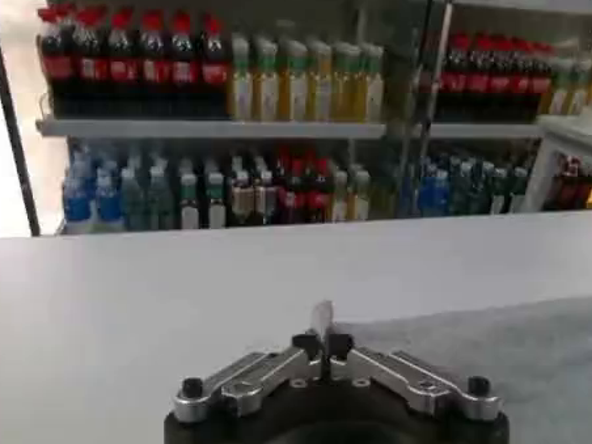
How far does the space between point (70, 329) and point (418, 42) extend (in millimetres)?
1033

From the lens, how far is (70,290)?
1.041 ft

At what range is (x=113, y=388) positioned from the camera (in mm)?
237

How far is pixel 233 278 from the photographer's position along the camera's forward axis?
34.6cm

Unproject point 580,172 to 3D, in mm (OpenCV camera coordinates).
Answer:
(970, -169, 1465)

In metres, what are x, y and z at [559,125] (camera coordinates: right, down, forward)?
(0.668, -0.245, 1.092)

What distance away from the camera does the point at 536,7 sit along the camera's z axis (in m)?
1.221

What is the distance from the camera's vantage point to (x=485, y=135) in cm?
130.9

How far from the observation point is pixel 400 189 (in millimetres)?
1209

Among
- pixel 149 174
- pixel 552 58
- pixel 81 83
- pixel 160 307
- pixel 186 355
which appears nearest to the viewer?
pixel 186 355

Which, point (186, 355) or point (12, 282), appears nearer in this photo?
point (186, 355)

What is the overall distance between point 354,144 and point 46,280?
120.9cm

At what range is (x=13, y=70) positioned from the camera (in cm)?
122.9

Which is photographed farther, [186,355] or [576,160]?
[576,160]

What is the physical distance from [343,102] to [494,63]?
1.528 ft

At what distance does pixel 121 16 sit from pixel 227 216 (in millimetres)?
573

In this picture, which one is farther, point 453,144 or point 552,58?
point 453,144

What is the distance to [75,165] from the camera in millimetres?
1197

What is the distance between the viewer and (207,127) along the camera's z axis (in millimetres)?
1092

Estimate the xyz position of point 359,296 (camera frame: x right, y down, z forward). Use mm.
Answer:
(49, 58, 335)

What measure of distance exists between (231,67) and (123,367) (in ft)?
3.181

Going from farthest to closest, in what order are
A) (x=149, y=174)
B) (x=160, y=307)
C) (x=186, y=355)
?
(x=149, y=174), (x=160, y=307), (x=186, y=355)

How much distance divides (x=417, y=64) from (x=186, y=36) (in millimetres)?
566
